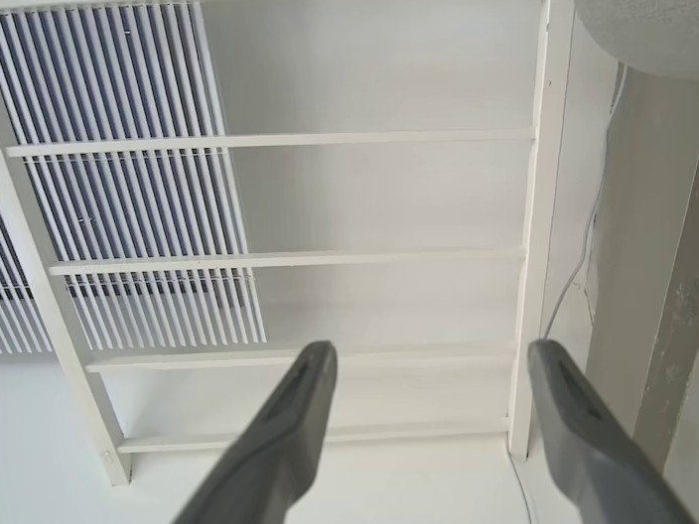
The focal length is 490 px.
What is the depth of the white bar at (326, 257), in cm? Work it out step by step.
Physical size ≈ 79.7 cm
Edge pixels: (48, 268), (522, 250)
Apparent size = √((522 - 48)² + (268 - 250)²) = 474 px
Depth = focal length × physical size / apparent size = 490 × 79.7 / 474 = 82.4 cm
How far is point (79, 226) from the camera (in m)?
0.802
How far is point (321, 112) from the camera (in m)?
0.941
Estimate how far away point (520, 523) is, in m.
0.985
